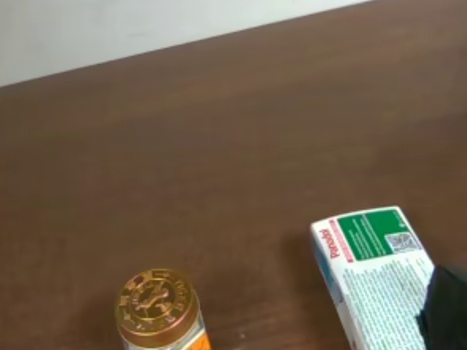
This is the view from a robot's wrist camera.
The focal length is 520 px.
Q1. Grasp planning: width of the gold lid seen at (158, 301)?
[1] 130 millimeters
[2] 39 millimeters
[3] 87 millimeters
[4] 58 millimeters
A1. [2]

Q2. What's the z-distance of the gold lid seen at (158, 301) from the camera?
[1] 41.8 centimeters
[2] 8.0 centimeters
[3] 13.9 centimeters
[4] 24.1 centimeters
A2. [4]

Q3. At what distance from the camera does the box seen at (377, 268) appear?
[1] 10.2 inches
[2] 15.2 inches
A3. [1]

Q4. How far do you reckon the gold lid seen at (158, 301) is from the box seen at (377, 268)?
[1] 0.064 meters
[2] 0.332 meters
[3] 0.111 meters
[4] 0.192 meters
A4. [3]

